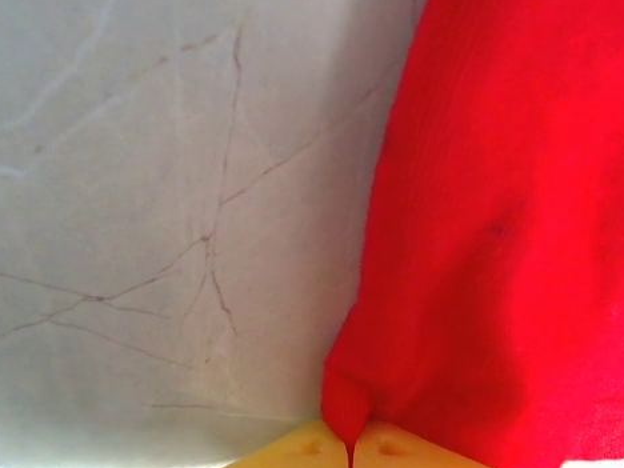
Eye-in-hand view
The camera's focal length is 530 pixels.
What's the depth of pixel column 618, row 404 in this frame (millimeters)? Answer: 105
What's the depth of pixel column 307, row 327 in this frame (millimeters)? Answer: 73
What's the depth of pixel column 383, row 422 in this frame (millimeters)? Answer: 86
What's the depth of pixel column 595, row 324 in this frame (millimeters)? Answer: 82
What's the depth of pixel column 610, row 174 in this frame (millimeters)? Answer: 65
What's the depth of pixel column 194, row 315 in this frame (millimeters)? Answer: 66
